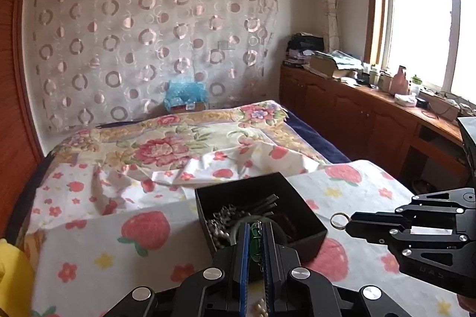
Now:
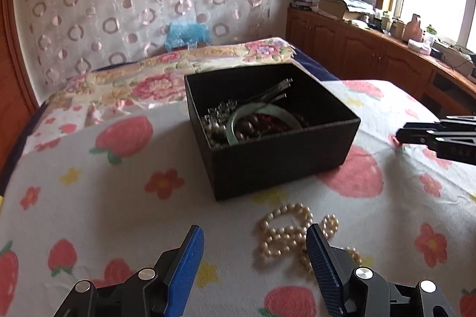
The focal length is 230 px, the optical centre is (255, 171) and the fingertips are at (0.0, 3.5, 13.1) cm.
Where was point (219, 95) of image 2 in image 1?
[221, 201]
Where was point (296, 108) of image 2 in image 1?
[283, 208]
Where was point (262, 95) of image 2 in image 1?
[255, 206]
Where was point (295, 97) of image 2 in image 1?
[282, 201]
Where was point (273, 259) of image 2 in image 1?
out of view
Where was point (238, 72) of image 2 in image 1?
[236, 184]
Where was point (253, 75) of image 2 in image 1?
[248, 185]
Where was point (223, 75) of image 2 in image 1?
[225, 187]
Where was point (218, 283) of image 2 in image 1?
out of view
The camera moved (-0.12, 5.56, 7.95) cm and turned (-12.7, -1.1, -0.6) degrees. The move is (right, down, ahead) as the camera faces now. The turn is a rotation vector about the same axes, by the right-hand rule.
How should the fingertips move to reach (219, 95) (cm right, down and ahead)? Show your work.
Match in image 1: (221, 201)
Lens distortion: too large to triangulate
Depth by eye ≈ 24.3 cm
Right of the camera ≈ -4.1 cm
Down from the camera ≈ -8.4 cm
Offset = (right, down, depth) − fingertips = (-4.1, -8.4, 24.3) − (0.0, 3.5, 13.1) = (-4.1, -11.9, 11.2) cm
Is that point where the fingertips would close? no
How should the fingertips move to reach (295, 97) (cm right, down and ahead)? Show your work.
Match in image 1: (282, 201)
Lens distortion: too large to triangulate
Depth by eye ≈ 25.2 cm
Right of the camera ≈ 4.6 cm
Down from the camera ≈ -8.6 cm
Offset = (right, down, depth) − fingertips = (4.6, -8.6, 25.2) − (0.0, 3.5, 13.1) = (4.6, -12.1, 12.1) cm
Is that point where the fingertips would close? no
